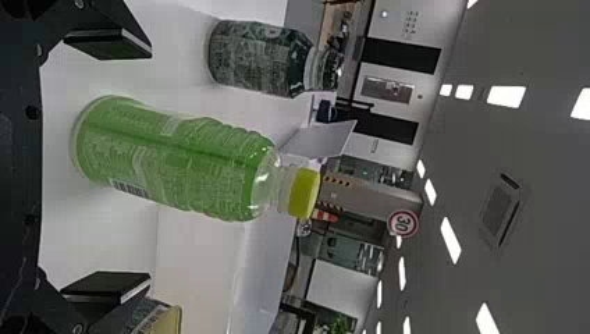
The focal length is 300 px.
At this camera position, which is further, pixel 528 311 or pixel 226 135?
pixel 528 311

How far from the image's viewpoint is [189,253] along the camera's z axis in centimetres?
29.1

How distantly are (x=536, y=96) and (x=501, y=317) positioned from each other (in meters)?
2.520

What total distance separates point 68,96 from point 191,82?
0.399 ft

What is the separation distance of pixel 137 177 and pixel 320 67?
0.613 feet

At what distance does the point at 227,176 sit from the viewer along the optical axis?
0.546 feet

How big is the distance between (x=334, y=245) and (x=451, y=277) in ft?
17.815

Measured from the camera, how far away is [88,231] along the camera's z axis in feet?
0.724

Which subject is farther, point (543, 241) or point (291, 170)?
point (543, 241)

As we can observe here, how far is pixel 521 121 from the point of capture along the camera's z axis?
3.679m

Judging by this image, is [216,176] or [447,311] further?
[447,311]

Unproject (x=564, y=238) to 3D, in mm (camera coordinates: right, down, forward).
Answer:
(2334, 633, 2590)

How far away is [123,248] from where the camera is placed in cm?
26.1

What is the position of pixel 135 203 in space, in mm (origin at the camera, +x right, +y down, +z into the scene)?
(-139, 33, 261)

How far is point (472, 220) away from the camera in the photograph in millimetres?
4399

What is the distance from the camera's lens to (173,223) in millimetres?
291

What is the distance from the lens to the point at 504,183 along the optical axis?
376.0 centimetres
